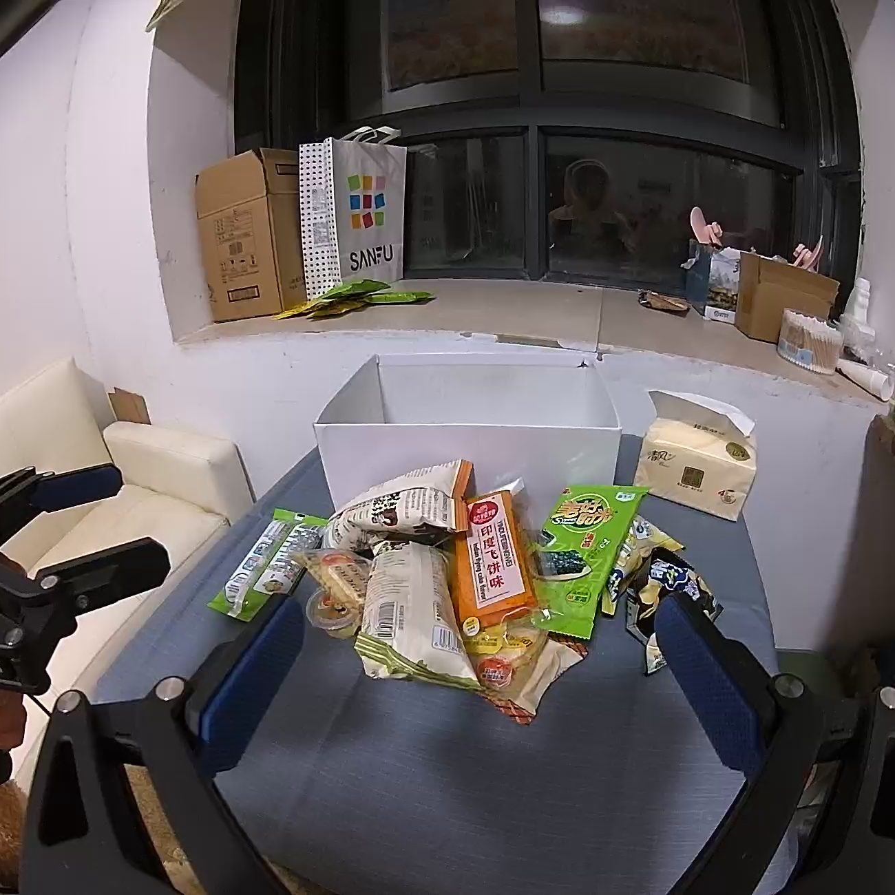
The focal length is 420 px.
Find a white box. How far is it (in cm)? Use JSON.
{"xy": [492, 399], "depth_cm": 56.9}
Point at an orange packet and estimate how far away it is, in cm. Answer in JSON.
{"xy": [492, 582], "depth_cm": 30.0}
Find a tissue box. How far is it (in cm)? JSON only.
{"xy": [699, 445], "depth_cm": 41.2}
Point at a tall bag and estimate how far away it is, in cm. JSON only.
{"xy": [351, 182], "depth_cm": 77.9}
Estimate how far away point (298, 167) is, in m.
0.708
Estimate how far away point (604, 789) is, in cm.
21.3
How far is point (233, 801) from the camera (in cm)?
19.3
